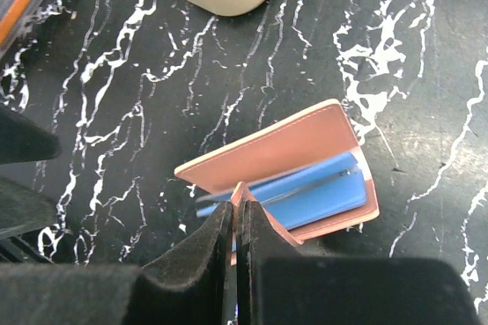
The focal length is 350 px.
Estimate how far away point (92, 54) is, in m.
0.329
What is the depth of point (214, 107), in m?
0.280
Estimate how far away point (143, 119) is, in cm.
30.4
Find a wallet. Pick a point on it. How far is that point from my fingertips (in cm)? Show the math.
Where the fingertips would meet: pixel (237, 207), depth ≈ 14.9 cm
Wallet: pixel (317, 136), depth ≈ 19.2 cm
Ahead = object depth - fingertip depth = 19.2 - 14.9 = 4.3 cm
Right of the fingertips ≈ 4.2 cm
Down from the fingertips ≈ -3.4 cm
Straight-line distance = √(ahead² + right² + down²) = √(4.3² + 4.2² + (-3.4)²) = 6.9 cm
